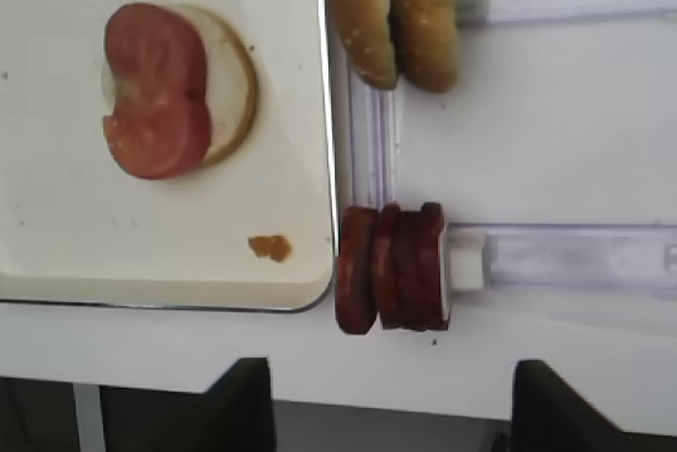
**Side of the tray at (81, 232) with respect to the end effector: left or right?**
Hmm, left.

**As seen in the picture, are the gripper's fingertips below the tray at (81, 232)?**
Yes.

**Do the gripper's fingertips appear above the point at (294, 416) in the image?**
Yes.

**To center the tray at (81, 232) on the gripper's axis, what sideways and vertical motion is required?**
You'd move 18.7 cm left and 6.6 cm down.

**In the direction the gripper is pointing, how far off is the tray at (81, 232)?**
Around 24.5 cm forward.

